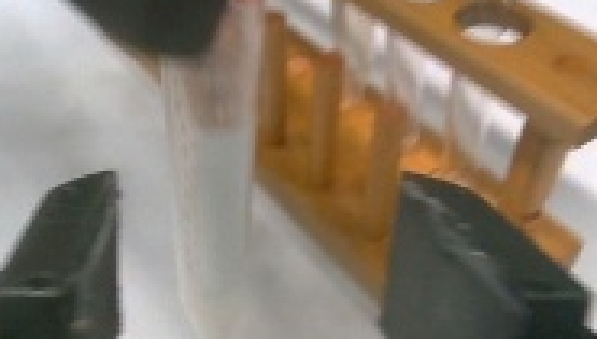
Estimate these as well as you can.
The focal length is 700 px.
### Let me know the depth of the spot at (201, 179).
The spot at (201, 179) sits about 12.4 centimetres away.

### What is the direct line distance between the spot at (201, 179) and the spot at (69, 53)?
Roughly 25.8 centimetres.

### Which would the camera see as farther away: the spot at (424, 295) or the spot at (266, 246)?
Probably the spot at (266, 246).

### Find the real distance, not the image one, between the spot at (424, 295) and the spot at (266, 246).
17.8 centimetres or so.

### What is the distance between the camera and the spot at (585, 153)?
It's roughly 31.1 centimetres from the lens.

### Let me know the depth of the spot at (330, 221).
I'd say 25.8 centimetres.

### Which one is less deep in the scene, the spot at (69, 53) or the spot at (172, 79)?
That's the spot at (172, 79).

